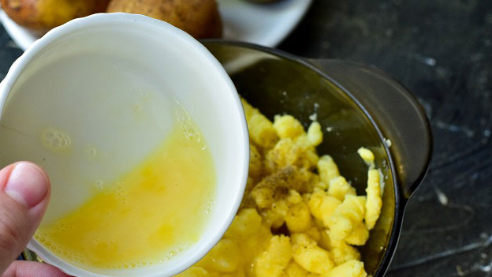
Query: the spot at [96, 72] or the spot at [474, 141] nearer to camera
Result: spot at [96, 72]
Query: Report the depth value at the white ceramic bowl. [metres] Leave out the unit.
Result: 0.328
Query: Is it the spot at [445, 211] or the spot at [236, 136] that's closer to the camera?
Result: spot at [236, 136]
Query: Between the spot at [445, 211] and the white ceramic bowl at pixel [106, 103], what's the distance? [metres] Leave out the unit.
Result: 0.184
